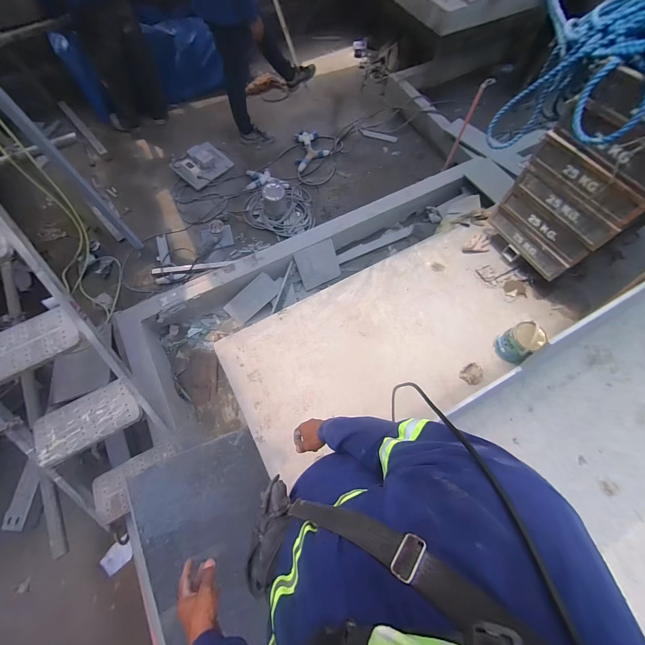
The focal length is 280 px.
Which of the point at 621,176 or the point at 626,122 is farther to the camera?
the point at 621,176

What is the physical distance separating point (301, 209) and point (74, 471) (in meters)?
2.031

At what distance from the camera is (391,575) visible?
20.1 centimetres

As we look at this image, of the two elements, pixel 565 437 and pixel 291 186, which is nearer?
pixel 565 437

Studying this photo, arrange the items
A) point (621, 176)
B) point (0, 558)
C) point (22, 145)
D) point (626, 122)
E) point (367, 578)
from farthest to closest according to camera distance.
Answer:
point (22, 145) → point (0, 558) → point (621, 176) → point (626, 122) → point (367, 578)

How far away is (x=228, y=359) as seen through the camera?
1.544m

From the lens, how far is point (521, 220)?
1.554 metres

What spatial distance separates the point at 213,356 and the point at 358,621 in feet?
5.350

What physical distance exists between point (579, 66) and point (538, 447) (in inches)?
68.72

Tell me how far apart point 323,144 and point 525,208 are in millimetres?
1620

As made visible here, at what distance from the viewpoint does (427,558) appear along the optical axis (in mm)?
200

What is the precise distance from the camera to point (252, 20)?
1.720 meters

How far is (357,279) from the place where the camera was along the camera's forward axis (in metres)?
1.736

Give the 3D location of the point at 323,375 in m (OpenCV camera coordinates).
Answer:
(0.008, 0.284, 1.526)

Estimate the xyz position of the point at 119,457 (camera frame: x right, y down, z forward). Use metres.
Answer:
(-1.040, 0.692, 1.450)

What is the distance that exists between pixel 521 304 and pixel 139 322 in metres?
2.191

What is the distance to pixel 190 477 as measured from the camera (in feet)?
4.020

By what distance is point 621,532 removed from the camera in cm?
129.9

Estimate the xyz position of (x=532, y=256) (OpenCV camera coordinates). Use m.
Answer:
(1.179, -0.371, 1.594)

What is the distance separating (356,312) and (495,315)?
2.656ft

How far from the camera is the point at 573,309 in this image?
1.631m

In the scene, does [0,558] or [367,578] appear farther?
[0,558]

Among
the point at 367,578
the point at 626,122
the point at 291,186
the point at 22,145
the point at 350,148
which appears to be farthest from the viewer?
the point at 350,148
